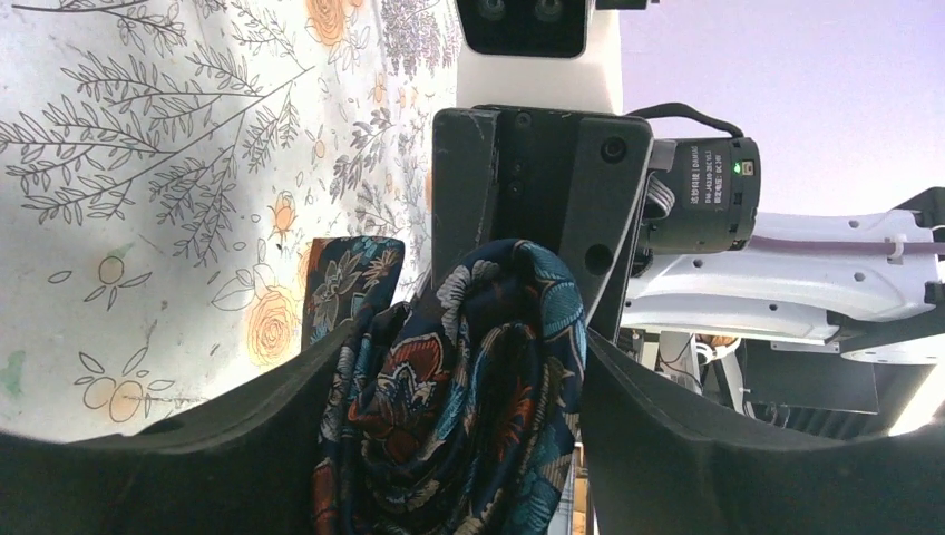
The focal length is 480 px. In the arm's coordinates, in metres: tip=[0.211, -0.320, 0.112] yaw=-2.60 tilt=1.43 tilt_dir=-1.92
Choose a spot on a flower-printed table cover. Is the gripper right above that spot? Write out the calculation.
Flower-printed table cover: at (214, 122)
Where the gripper would land: (177, 314)
Offset right in the picture ≈ 0.025 m
Offset up in the picture ≈ 0.068 m
Picture right, in the arm's axes = (cos(yaw), sin(yaw)) = (cos(-2.60), sin(-2.60)) = (-0.857, -0.516)
Picture up, in the arm's axes = (-sin(yaw), cos(yaw)) = (0.516, -0.857)
Move = offset right × picture right + offset up × picture up = 0.025 × (-0.857, -0.516) + 0.068 × (0.516, -0.857) = (0.014, -0.071) m
Goal = tip + move = (0.211, -0.320) + (0.014, -0.071) = (0.225, -0.391) m
Distance to move = √(0.014² + (-0.071)²) = 0.072 m
Lined up (within 0.02 m)? 0.072 ≥ 0.02, so no
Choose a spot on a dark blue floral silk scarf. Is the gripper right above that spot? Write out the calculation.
Dark blue floral silk scarf: at (450, 420)
Where the gripper would land: (177, 314)
Offset right in the picture ≈ -0.052 m, ignoring height (the point only appears right of the landing spot because of the viewpoint)
Offset up in the picture ≈ -0.001 m
Picture right, in the arm's axes = (cos(yaw), sin(yaw)) = (cos(-2.60), sin(-2.60)) = (-0.857, -0.516)
Picture up, in the arm's axes = (-sin(yaw), cos(yaw)) = (0.516, -0.857)
Move = offset right × picture right + offset up × picture up = -0.052 × (-0.857, -0.516) + (-0.001) × (0.516, -0.857) = (0.044, 0.028) m
Goal = tip + move = (0.211, -0.320) + (0.044, 0.028) = (0.255, -0.292) m
Distance to move = √(0.044² + 0.028²) = 0.052 m
Lined up (within 0.02 m)? 0.052 ≥ 0.02, so no
